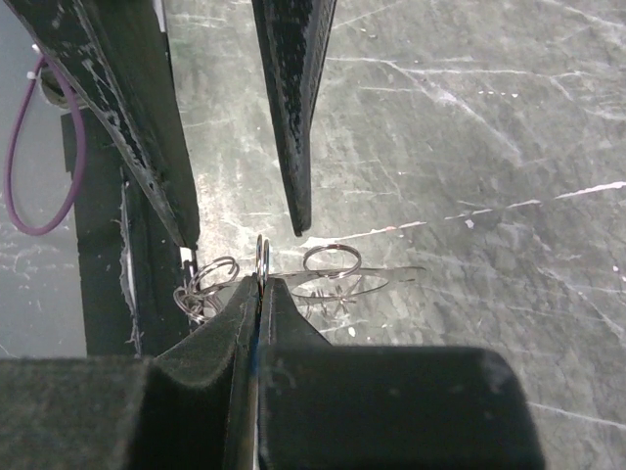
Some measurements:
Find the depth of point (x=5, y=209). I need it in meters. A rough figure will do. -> Maybe 0.43 m.
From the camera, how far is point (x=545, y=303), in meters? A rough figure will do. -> Somewhere near 0.37 m.
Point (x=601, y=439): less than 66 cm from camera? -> Yes
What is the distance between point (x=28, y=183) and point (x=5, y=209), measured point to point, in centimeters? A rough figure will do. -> Around 4 cm, point to point.
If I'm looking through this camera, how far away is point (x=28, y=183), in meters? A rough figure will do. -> Around 0.43 m.
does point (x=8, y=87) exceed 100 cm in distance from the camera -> No
